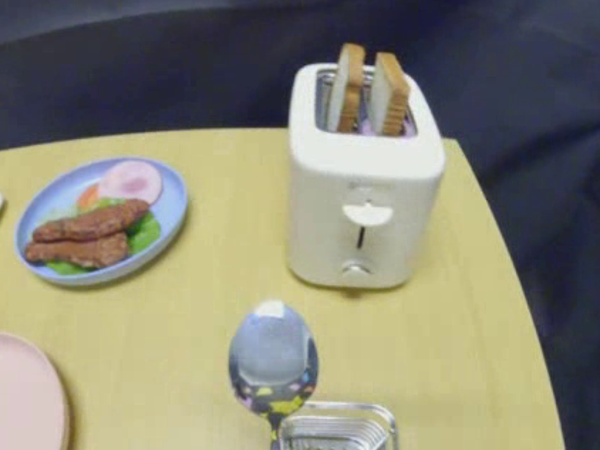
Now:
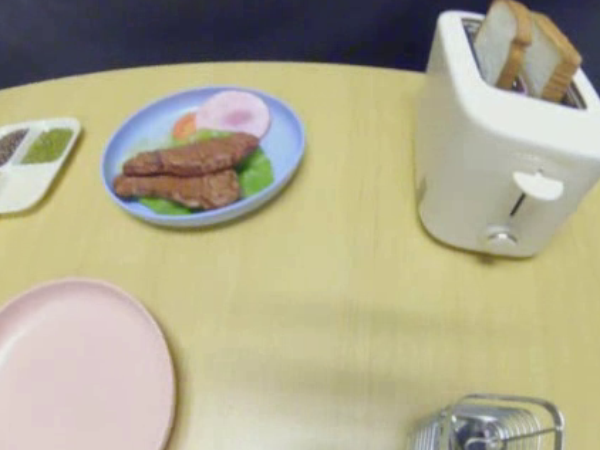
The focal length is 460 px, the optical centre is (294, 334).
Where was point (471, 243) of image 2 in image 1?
[330, 279]
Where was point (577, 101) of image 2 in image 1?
[411, 130]
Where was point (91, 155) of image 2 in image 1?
[10, 225]
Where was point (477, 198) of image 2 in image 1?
[324, 235]
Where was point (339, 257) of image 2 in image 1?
[213, 304]
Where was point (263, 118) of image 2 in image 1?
[156, 184]
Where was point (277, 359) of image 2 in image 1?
[157, 396]
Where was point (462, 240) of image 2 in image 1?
[323, 277]
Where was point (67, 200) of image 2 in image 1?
out of view
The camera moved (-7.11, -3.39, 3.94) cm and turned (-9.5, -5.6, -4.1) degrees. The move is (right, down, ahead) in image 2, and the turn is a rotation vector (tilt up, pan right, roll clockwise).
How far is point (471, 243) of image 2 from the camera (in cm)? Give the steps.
Match in image 1: (330, 279)
Lens distortion: too large to triangulate
Depth by eye ≈ 38.2 cm
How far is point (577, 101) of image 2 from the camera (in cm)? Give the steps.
Match in image 1: (411, 130)
Lens distortion: too large to triangulate
Depth by eye ≈ 26.1 cm
